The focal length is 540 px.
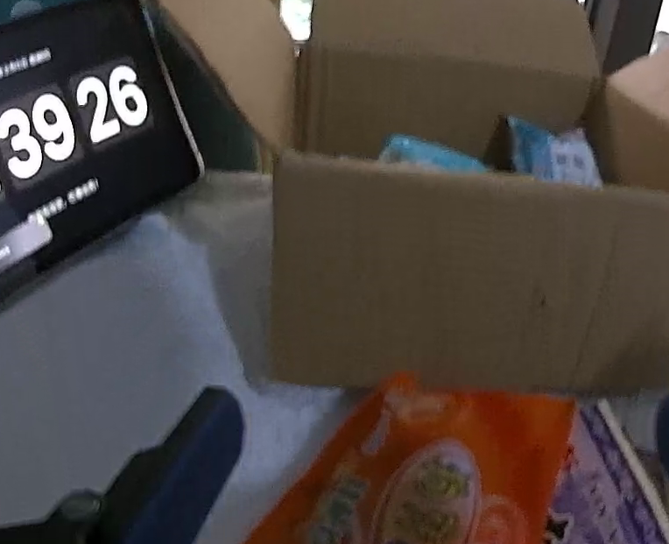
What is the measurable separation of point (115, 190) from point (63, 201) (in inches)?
1.69

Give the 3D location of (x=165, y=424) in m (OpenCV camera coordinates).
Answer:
(-0.088, 0.076, 0.258)

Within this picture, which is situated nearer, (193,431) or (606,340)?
(193,431)

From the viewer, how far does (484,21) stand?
0.423 m

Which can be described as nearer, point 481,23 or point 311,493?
point 311,493

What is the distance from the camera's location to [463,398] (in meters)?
0.225

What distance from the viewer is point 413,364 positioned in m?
0.244

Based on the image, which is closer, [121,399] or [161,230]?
[121,399]

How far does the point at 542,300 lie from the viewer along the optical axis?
0.765 feet

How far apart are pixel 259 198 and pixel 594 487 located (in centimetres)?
34.0

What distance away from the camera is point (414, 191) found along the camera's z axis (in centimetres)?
21.4

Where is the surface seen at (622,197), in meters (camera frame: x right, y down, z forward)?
(0.129, -0.034, 0.218)

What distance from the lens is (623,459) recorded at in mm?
180

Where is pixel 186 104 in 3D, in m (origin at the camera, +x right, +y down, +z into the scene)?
(-0.131, -0.139, 0.434)

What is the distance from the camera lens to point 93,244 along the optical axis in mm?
368

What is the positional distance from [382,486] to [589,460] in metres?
0.083

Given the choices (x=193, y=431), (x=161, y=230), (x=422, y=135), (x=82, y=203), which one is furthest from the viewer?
(x=422, y=135)

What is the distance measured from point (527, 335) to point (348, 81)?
27.0 cm

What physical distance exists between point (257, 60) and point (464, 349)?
0.178m

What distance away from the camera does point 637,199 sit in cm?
21.8

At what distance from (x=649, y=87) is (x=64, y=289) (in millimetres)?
465

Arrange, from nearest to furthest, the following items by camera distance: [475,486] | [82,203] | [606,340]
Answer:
[475,486] → [606,340] → [82,203]

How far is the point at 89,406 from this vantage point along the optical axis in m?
0.260
